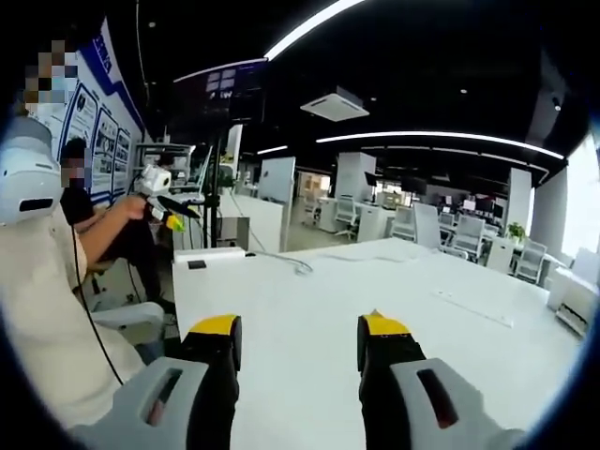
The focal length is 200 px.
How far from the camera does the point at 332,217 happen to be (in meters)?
4.366

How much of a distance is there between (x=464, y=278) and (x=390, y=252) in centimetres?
35.8

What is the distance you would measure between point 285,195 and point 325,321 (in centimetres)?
226.2

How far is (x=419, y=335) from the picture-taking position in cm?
28.1

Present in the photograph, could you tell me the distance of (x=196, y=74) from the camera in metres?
0.713

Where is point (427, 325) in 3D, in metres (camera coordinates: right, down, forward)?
(0.265, 0.203, 0.307)

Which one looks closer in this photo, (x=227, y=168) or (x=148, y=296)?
(x=148, y=296)

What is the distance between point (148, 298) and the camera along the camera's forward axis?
1105mm

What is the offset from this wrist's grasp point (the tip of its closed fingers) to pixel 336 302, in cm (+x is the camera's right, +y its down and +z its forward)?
(6.7, 10.5, 27.1)

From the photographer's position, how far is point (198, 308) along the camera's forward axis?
0.306 metres

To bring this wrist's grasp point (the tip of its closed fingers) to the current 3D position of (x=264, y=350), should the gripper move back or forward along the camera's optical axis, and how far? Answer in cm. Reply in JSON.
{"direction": "forward", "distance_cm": 11.6}

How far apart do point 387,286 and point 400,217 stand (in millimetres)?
3444

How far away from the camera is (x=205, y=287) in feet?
1.262

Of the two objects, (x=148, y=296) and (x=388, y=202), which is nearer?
(x=148, y=296)

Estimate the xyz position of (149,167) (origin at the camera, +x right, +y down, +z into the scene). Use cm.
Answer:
(-38.0, -15.3, 37.8)

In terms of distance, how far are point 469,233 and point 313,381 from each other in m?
3.090

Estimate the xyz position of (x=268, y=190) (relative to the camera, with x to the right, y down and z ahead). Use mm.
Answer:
(-459, -552, 2891)

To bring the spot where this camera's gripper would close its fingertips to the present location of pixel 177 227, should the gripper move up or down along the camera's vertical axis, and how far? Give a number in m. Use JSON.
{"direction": "up", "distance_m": 0.056}

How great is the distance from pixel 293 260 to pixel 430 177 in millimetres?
5362

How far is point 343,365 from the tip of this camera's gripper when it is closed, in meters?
0.177

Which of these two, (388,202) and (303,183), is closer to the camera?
(388,202)

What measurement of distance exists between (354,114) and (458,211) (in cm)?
360.6

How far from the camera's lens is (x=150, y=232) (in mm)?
1109

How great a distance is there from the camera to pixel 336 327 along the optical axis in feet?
1.025

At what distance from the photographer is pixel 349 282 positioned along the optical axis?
50.0cm

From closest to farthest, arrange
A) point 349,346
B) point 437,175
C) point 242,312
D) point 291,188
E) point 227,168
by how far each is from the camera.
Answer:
point 349,346, point 242,312, point 291,188, point 227,168, point 437,175

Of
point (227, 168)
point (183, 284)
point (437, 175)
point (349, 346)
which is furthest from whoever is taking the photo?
point (437, 175)
